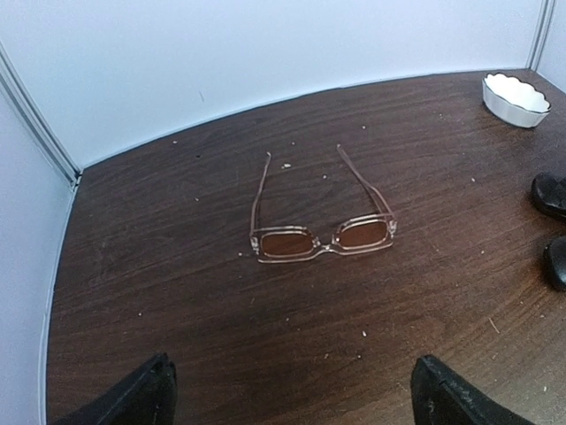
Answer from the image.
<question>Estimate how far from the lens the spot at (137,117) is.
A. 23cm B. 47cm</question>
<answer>B.</answer>
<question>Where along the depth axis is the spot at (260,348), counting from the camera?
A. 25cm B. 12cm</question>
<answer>A.</answer>
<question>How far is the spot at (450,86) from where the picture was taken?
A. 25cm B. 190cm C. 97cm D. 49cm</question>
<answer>D.</answer>
